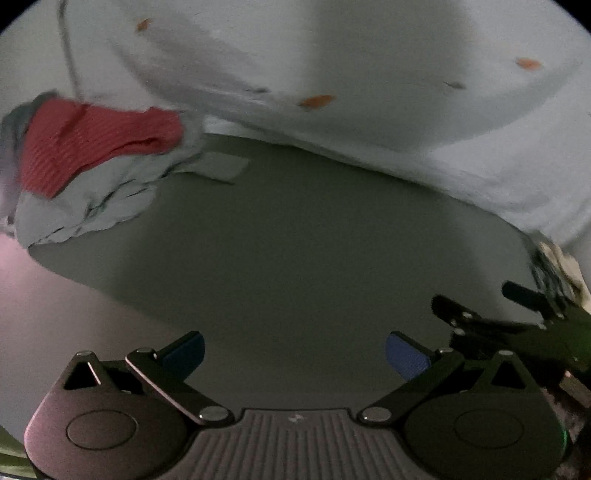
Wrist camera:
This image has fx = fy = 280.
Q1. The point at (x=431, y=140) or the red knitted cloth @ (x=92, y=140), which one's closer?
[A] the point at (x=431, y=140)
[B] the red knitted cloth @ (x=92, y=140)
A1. [B] the red knitted cloth @ (x=92, y=140)

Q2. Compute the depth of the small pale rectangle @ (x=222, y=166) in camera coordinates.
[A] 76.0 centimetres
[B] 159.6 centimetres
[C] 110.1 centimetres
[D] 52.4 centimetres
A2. [D] 52.4 centimetres

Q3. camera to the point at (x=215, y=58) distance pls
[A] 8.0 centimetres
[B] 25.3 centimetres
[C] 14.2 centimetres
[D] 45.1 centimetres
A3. [D] 45.1 centimetres

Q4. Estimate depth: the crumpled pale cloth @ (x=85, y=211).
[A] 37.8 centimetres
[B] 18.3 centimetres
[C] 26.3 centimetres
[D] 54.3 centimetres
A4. [A] 37.8 centimetres

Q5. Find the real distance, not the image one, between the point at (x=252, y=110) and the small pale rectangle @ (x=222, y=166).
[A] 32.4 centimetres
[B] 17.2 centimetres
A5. [B] 17.2 centimetres

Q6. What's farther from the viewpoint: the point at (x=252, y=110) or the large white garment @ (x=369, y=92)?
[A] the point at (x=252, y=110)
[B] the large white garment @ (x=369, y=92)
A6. [A] the point at (x=252, y=110)

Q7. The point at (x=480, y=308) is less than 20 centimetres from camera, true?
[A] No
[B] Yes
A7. [A] No

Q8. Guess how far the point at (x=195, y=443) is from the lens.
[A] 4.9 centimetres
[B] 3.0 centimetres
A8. [A] 4.9 centimetres

